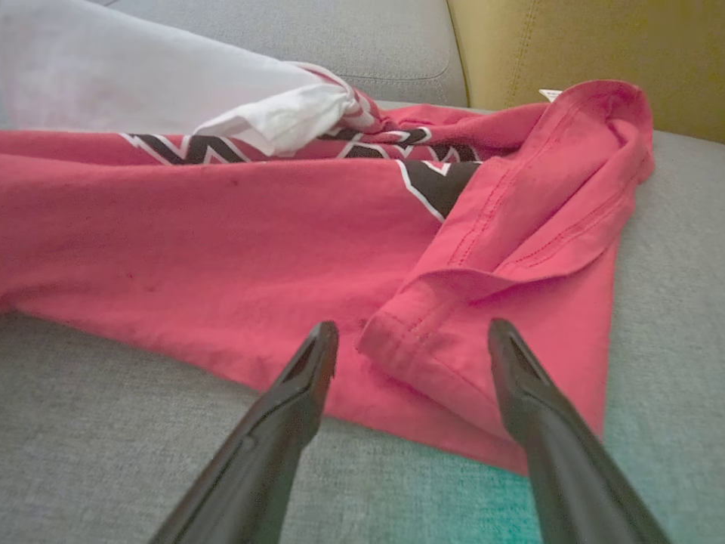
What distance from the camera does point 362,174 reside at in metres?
0.152

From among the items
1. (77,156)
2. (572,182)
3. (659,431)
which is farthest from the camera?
(572,182)

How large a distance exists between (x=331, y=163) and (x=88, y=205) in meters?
0.080

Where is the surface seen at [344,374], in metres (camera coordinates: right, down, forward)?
(-0.006, 0.033, 0.121)

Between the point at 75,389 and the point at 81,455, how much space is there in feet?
0.077

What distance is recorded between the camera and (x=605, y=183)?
0.172 m

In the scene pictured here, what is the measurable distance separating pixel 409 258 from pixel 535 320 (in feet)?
0.181

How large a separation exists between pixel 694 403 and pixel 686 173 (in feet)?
0.643

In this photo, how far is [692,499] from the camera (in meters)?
0.098

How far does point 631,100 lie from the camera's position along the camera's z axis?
0.865ft

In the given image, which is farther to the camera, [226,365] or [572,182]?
[572,182]

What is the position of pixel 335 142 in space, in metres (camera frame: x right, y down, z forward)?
(-0.011, -0.055, 0.166)

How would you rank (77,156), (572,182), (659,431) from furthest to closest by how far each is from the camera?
(572,182) > (77,156) > (659,431)

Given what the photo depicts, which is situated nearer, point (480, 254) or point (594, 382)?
point (594, 382)

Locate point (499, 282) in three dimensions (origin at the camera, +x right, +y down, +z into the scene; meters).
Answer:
(0.048, 0.003, 0.126)

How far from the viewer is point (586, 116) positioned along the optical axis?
9.62 inches

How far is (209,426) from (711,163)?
1.200 feet

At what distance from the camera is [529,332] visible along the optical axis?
127mm

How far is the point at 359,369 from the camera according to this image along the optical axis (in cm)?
12.2

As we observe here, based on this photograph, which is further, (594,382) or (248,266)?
(248,266)

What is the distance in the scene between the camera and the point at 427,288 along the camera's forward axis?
0.121 metres

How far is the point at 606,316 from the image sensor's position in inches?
5.12

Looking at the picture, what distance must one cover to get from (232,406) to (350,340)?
0.143 ft
